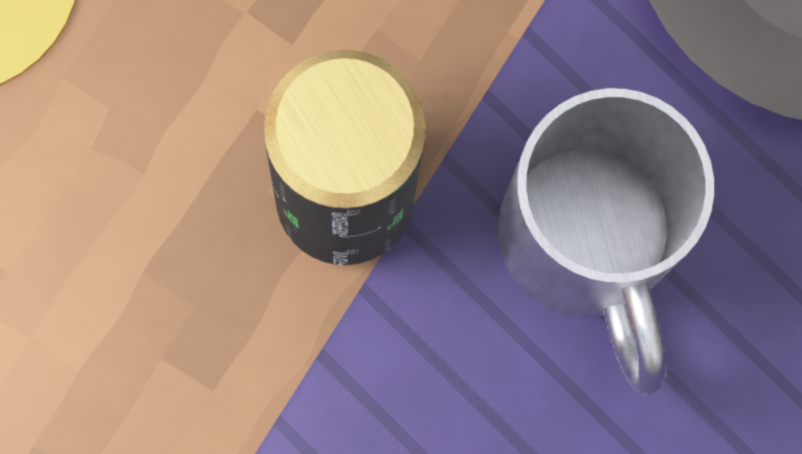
Q: The can seen at 344,154 is it farther from camera than the point at 762,39? Return JSON.
A: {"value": false}
Q: The mug seen at 608,217 is it farther from camera than the point at 325,142? Return JSON.
A: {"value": true}
Q: The point at 421,113 is it farther from camera than the point at 24,18? Return JSON.
A: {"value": false}
Q: Depth estimate for the point at 256,144, please. Measure in mm. Return JSON.
A: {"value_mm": 838}
Q: i need the depth for the point at 247,140
Measure in mm. Return JSON.
A: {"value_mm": 838}
